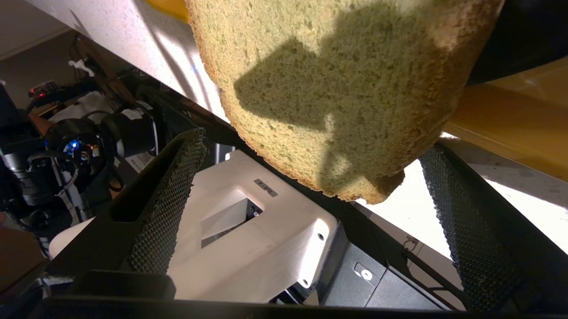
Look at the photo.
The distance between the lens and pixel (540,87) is 3.2 in.
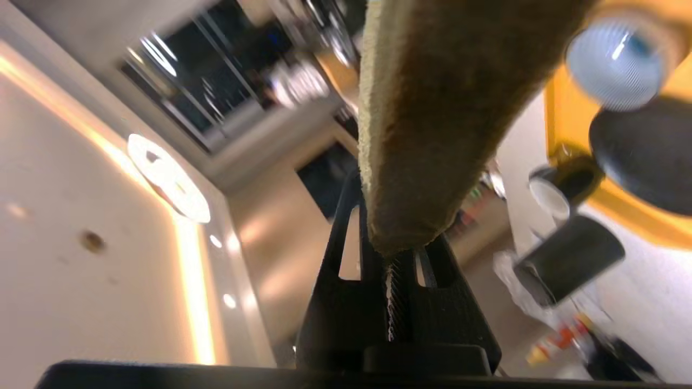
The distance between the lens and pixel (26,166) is 102.3 in.
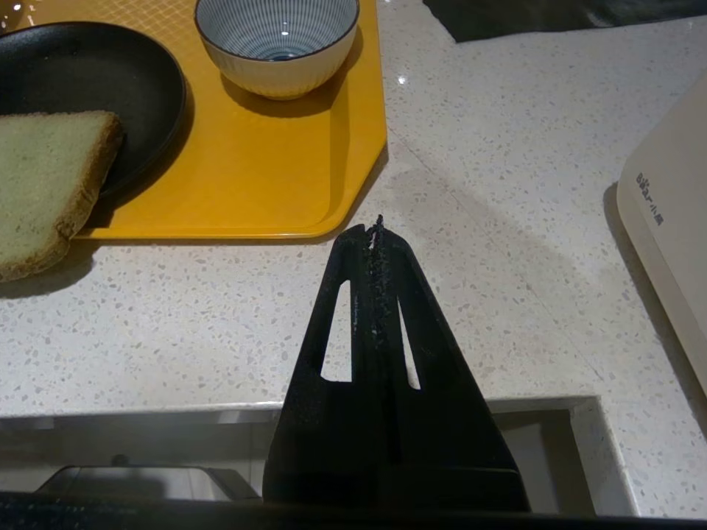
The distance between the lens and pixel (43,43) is 13.7 in.
